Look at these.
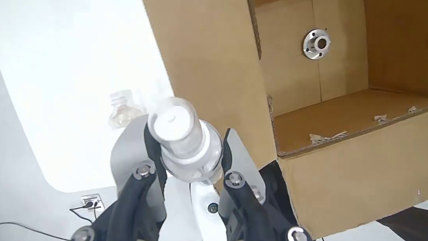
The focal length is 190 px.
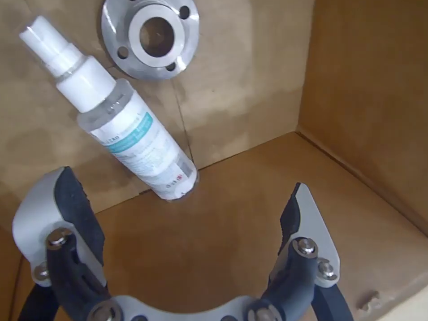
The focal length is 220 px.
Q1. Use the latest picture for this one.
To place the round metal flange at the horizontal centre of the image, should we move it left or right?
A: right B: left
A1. A

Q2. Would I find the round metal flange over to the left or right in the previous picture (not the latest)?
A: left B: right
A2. B

